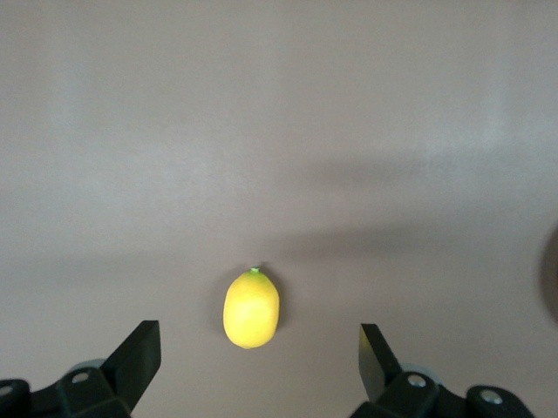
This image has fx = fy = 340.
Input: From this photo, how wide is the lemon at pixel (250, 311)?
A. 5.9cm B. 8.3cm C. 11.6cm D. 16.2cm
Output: A. 5.9cm
